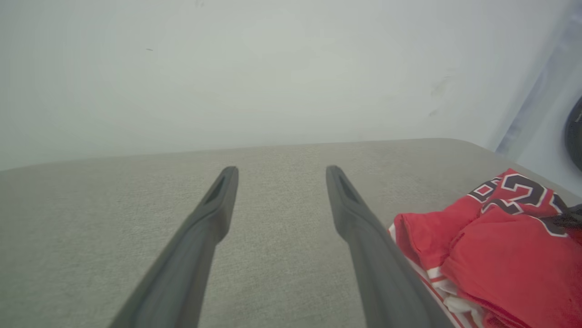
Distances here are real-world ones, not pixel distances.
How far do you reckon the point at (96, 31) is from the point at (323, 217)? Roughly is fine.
The distance is about 543 mm.
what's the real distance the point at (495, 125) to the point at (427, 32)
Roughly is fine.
It's about 603 mm.
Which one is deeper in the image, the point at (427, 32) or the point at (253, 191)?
That's the point at (427, 32).
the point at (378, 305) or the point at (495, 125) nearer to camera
The point at (378, 305) is closer.
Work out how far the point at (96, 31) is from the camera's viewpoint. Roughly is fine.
Its depth is about 413 mm.
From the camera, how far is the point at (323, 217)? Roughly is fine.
It's roughly 279 mm from the lens.
